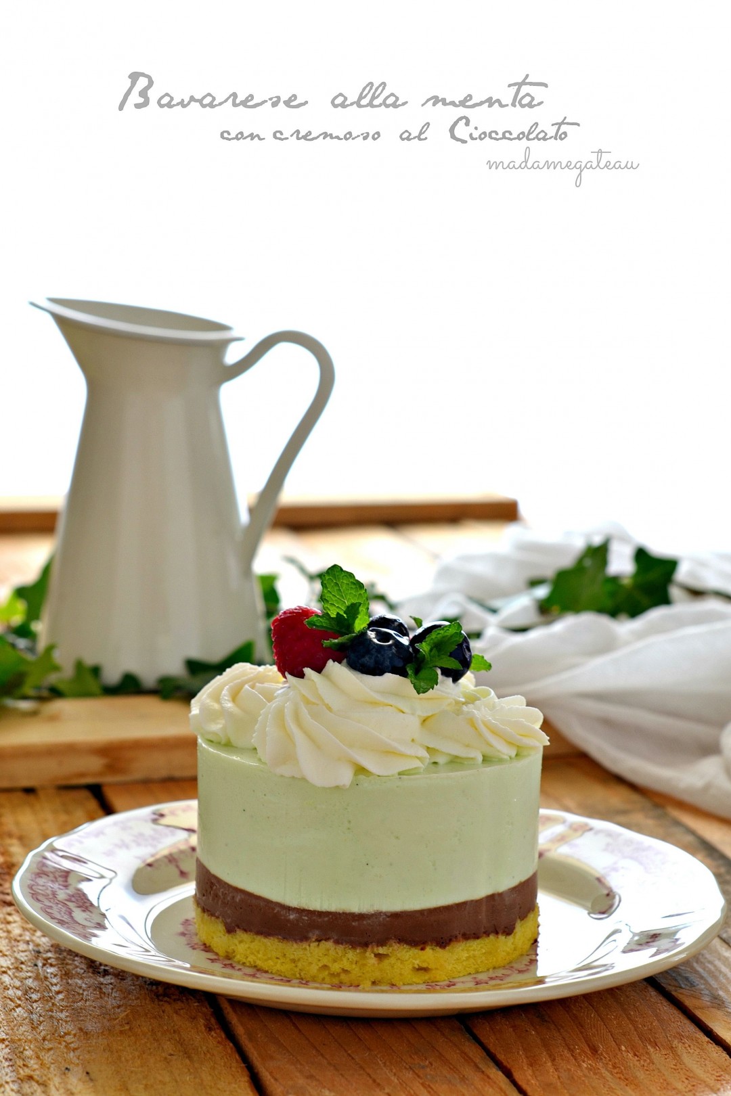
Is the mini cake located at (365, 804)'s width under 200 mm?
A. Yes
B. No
A.
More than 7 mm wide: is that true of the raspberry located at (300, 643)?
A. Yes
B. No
A.
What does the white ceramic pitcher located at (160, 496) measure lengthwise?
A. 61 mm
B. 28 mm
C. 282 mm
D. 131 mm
D.
